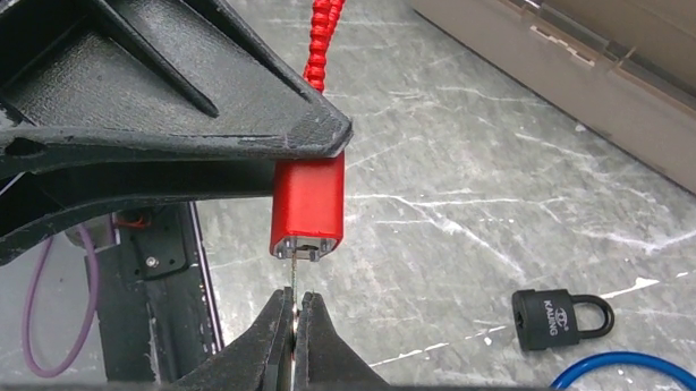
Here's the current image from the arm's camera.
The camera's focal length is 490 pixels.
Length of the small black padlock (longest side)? 91 mm.
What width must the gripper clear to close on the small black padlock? 51 mm.
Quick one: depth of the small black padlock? 454 mm.
